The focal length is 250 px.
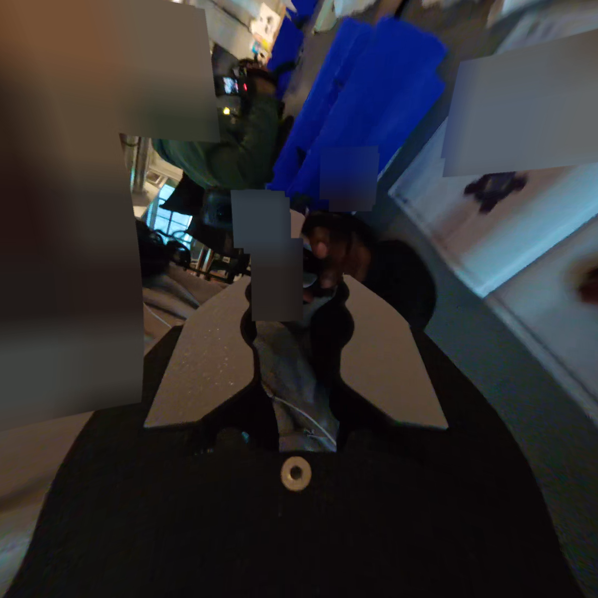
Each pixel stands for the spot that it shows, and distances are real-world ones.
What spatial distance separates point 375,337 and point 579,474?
14.2 centimetres

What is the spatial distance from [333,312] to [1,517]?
298mm

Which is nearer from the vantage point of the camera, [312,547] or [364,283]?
[312,547]

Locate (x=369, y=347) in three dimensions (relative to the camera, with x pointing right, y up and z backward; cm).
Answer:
(2.3, -1.6, -8.3)

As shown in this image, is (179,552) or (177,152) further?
(177,152)

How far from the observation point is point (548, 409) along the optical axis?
0.469ft

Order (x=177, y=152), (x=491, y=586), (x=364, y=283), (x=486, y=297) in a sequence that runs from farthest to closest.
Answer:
(x=177, y=152), (x=364, y=283), (x=486, y=297), (x=491, y=586)

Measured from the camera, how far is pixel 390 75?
259mm

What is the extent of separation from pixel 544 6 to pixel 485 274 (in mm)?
237

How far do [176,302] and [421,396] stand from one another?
0.292 metres

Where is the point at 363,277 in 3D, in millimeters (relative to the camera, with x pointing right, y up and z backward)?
(64, 21, -250)

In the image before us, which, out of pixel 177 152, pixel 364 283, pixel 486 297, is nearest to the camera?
pixel 486 297

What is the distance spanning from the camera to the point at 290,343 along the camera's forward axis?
310 millimetres

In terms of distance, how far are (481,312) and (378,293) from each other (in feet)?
0.308

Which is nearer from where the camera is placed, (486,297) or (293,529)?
(293,529)

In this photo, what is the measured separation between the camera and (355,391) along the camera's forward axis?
6.9 centimetres

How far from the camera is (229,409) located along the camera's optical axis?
6.6 centimetres

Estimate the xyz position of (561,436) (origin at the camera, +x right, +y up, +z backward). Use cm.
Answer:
(14.0, -7.3, -13.6)

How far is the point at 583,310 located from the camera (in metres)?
0.142

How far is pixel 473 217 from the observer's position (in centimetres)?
21.1

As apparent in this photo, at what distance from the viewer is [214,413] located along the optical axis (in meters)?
0.064

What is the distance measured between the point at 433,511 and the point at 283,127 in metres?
0.931

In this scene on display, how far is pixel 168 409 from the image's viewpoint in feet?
0.212
